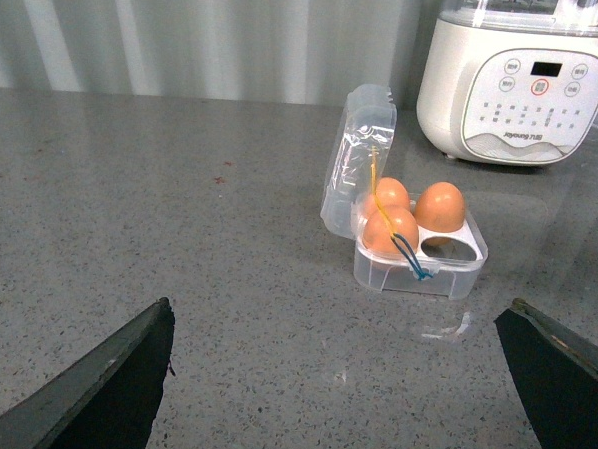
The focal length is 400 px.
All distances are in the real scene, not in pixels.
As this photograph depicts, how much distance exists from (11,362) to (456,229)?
335mm

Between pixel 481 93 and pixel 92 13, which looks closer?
pixel 481 93

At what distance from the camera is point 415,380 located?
246mm

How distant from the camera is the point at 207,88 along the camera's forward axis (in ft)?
2.461

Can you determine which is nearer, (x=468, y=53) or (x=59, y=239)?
(x=59, y=239)

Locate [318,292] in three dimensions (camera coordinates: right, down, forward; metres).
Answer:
(0.015, 0.053, 0.311)

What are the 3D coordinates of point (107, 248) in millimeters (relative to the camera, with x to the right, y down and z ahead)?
(-167, 21, 346)

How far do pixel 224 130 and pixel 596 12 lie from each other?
49.7 centimetres

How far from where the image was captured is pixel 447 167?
533 millimetres

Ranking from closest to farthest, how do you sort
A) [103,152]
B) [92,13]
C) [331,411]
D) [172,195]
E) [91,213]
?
[331,411], [91,213], [172,195], [103,152], [92,13]

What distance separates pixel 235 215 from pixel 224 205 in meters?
0.023

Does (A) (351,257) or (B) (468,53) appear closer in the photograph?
(A) (351,257)

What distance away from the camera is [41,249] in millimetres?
341

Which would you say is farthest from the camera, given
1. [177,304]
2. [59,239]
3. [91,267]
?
[59,239]

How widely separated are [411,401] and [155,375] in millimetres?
190

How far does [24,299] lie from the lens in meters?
0.289

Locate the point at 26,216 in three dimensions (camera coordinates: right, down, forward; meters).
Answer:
(-0.264, -0.008, 0.384)

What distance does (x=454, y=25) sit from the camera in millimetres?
484

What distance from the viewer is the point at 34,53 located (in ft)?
2.376

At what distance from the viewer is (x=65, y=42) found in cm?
71.3

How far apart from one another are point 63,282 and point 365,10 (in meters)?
0.623

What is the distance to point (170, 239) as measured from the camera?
0.362m

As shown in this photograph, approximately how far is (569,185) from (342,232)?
36.3cm
